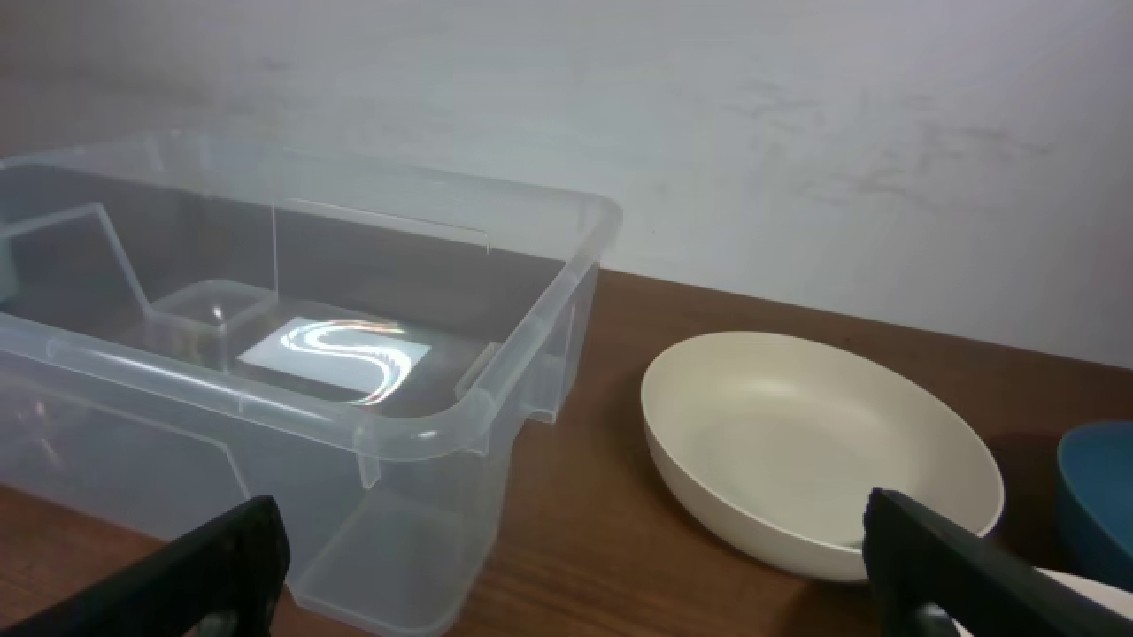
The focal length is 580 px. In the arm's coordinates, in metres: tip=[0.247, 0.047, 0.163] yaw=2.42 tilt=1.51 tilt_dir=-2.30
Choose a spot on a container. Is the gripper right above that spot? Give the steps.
Container: at (445, 220)
Spot straight below the gripper: below the image
Error right in the image: about -0.084 m
Error up in the image: about 0.343 m
Image right, in the arm's axes = (cos(yaw), sin(yaw)) = (cos(2.42), sin(2.42)) = (-0.751, 0.661)
Image up, in the arm's axes = (-sin(yaw), cos(yaw)) = (-0.661, -0.751)
Move = error right * image right + error up * image up = -0.084 * (-0.751, 0.661) + 0.343 * (-0.661, -0.751) = (-0.164, -0.313) m
New position = tip + move = (0.247, 0.047) + (-0.164, -0.313) = (0.083, -0.266) m
Distance to move = sqrt((-0.164)^2 + (-0.313)^2) = 0.353 m
Lined up (within 0.02 m)? 0.353 >= 0.02, so no
